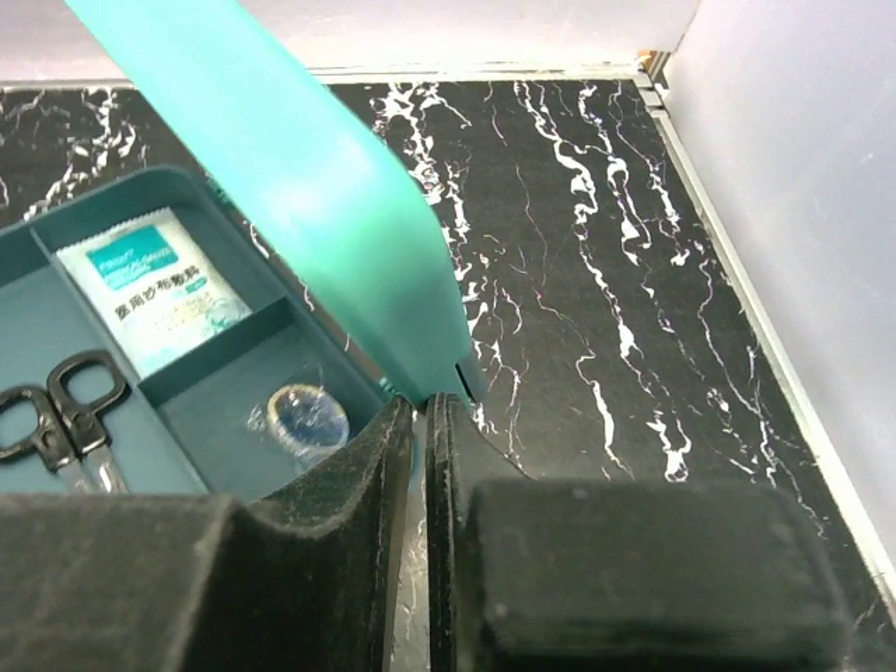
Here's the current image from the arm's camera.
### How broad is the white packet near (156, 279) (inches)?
Around 2.3 in.

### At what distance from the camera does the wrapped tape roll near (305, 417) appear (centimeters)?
Around 24.1 cm.

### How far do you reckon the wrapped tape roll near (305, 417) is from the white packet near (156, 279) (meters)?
Around 0.110 m.

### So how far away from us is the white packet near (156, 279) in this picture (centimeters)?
Around 27.3 cm.

